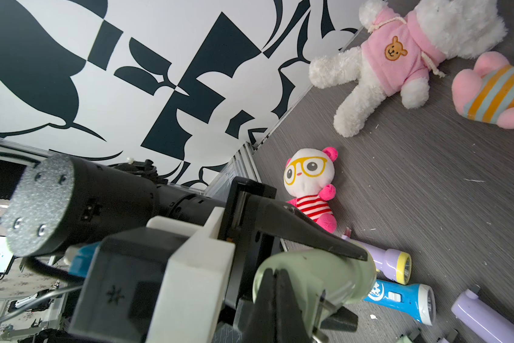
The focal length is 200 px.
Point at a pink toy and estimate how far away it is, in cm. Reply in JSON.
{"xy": [308, 175], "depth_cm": 44.4}
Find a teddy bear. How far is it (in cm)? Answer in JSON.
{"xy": [454, 24], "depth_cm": 32.5}
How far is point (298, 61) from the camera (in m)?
0.626
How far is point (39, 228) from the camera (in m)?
0.120
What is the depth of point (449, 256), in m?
0.316
